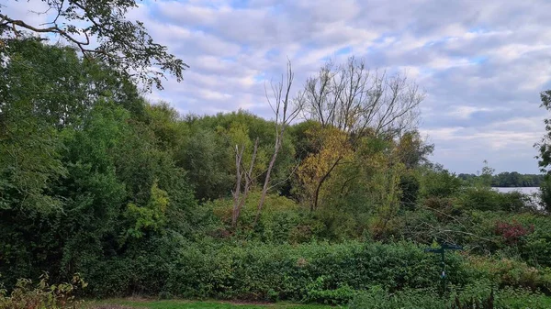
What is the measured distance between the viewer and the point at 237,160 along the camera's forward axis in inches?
674

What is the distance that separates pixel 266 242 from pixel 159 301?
469cm

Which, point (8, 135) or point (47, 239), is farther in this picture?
point (47, 239)

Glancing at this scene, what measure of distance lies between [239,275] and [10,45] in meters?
7.46

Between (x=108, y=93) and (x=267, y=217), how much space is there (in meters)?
7.39

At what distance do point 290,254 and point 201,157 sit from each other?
1403 centimetres

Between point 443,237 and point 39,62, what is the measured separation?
14.5 meters

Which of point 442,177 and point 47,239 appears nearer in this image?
point 47,239

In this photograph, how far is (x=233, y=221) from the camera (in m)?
15.6

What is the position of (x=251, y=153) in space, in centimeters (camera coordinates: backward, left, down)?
(-2867, 169, -6)

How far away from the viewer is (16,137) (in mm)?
6266

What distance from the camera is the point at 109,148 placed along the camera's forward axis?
12961 millimetres

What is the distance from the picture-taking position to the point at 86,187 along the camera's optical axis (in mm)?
11680

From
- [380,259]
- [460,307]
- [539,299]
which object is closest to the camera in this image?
[460,307]

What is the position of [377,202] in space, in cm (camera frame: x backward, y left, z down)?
(-1656, -410, 191)

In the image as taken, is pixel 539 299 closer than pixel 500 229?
Yes

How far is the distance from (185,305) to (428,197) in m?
14.8

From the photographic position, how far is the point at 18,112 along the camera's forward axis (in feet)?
20.2

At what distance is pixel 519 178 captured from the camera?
2750 cm

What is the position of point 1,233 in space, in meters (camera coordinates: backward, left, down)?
(-11.15, 7.39, 2.13)

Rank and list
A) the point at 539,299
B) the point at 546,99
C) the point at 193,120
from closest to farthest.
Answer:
the point at 539,299
the point at 546,99
the point at 193,120

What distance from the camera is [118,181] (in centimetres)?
1244

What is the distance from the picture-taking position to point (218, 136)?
29.9 metres
